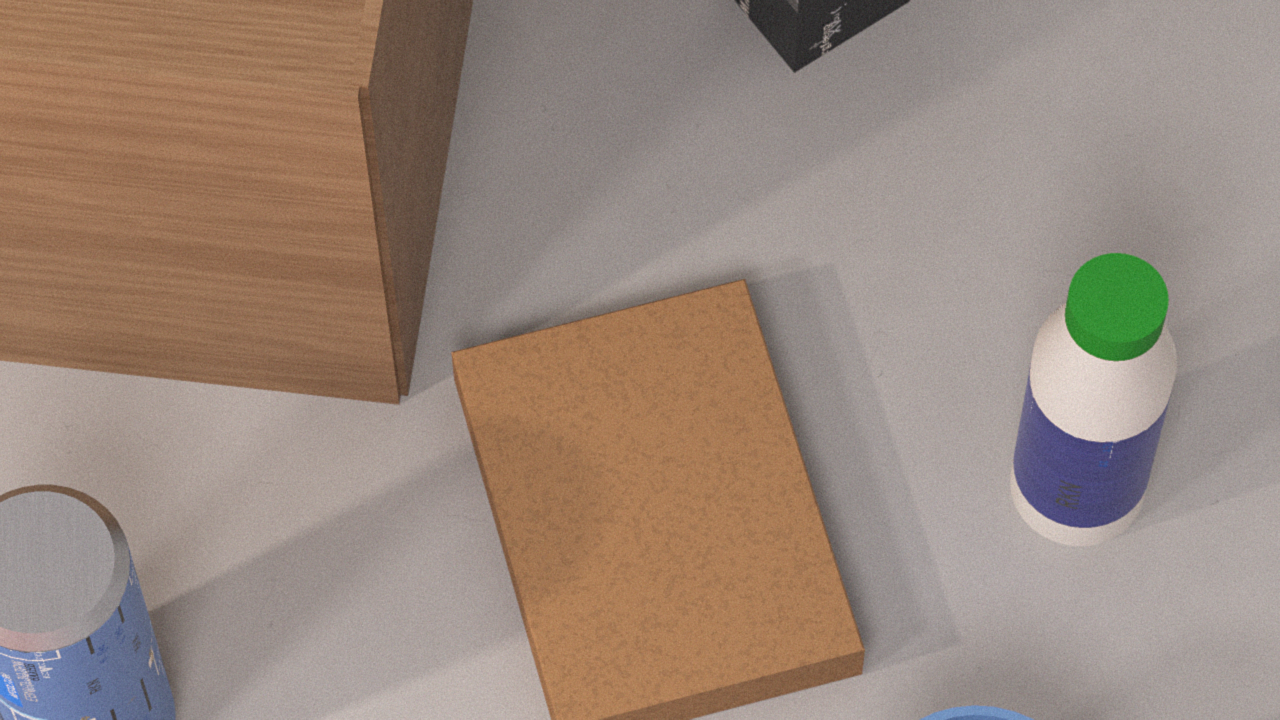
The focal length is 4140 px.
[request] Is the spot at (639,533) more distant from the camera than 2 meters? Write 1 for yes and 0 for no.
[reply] 0
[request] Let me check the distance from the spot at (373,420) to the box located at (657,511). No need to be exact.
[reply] Straight line: 0.1 meters.
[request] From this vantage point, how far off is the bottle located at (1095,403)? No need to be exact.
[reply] 1.3 meters.
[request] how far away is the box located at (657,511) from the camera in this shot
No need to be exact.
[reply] Somewhere near 1.3 meters.
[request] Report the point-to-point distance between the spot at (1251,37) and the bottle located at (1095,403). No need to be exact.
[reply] It comes to 0.2 meters.
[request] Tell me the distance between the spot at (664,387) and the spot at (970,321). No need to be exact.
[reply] I'd say 0.1 meters.
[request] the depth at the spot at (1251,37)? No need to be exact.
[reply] Its depth is about 1.4 meters.
